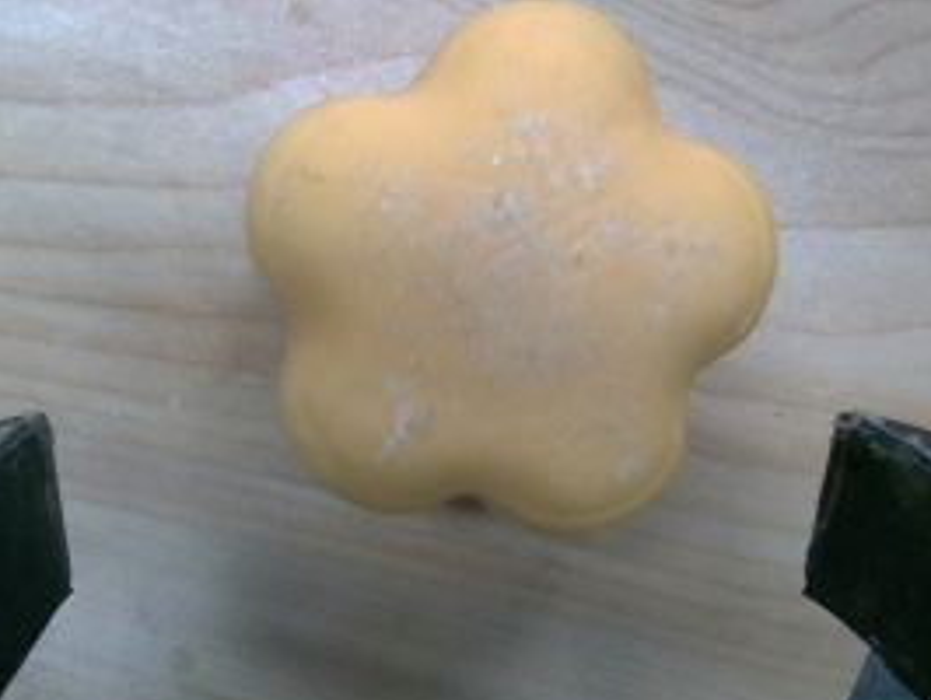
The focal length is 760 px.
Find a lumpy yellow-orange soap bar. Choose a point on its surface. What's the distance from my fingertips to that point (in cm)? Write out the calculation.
Where the fingertips would meet: pixel (453, 474), depth ≈ 11.2 cm
Lumpy yellow-orange soap bar: pixel (516, 246), depth ≈ 8.1 cm
Forward = object depth - fingertip depth = 8.1 - 11.2 = -3.1 cm
Right of the fingertips ≈ 0.4 cm
Down from the fingertips ≈ -2.7 cm
Distance = √(forward² + right² + down²) = √((-3.1)² + 0.4² + (-2.7)²) = 4.1 cm
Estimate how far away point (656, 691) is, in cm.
12.6
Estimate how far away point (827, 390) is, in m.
0.118
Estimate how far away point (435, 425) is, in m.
0.084
